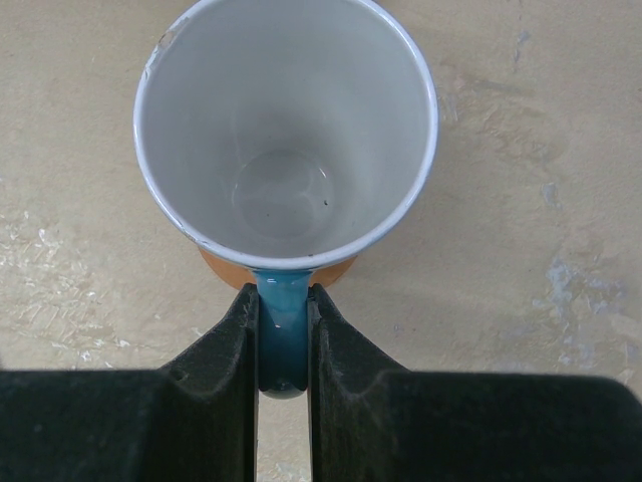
lens-to-spot at pixel (x=379, y=301) distance:
22.5 cm.
3D distance between the spot at pixel (x=141, y=118) and the spot at pixel (x=34, y=327):
15.6 cm.
farther target (the spot at pixel (x=104, y=319), the spot at pixel (x=141, y=118)):
The spot at pixel (x=104, y=319).
the spot at pixel (x=338, y=303) camera depth:
22.2 cm.
viewer distance to the spot at pixel (x=34, y=327):
20.7 cm.
depth of the spot at pixel (x=66, y=239):
21.2 cm.
